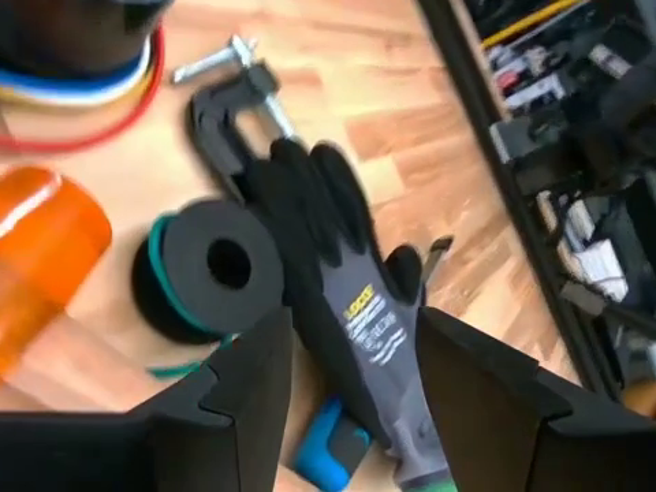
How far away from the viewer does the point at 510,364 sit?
The camera is 73 mm from the point at 510,364.
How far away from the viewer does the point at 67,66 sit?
The camera is 189 mm from the point at 67,66.
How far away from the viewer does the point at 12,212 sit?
The camera is 141 mm from the point at 12,212.
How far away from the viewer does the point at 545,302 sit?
The camera is 604 mm from the point at 545,302.
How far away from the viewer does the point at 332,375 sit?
The camera is 239 mm from the point at 332,375.
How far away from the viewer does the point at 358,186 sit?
The camera is 297 mm from the point at 358,186.
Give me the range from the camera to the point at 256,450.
Close to 67 mm.
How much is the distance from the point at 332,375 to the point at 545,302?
About 464 mm apart.
